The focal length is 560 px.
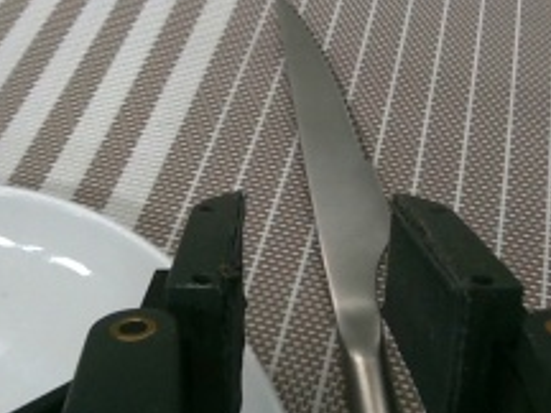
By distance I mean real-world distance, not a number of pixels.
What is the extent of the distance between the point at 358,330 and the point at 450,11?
0.423 feet

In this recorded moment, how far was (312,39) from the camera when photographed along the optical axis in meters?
0.191

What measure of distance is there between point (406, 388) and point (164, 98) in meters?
0.119

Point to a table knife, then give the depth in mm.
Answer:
[337,205], 157 mm

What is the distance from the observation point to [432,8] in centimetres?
20.1

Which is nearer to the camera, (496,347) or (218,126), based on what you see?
(496,347)

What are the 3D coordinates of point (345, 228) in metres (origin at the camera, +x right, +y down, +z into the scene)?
(0.019, 0.006, 0.151)

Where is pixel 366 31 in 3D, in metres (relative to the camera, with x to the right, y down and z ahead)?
(0.032, -0.062, 0.196)

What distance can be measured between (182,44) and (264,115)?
4.4 cm

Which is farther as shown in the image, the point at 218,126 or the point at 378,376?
the point at 218,126

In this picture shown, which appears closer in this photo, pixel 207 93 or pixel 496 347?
pixel 496 347

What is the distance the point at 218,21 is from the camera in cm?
20.1

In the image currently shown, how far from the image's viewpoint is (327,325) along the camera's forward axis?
0.463 ft

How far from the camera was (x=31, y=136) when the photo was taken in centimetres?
17.8

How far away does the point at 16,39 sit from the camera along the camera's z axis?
20.1 cm

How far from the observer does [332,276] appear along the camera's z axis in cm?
14.3

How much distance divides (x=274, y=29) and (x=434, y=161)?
7.6 cm

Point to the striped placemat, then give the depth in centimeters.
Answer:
(549, 128), 17.3 centimeters

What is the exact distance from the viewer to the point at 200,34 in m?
0.199
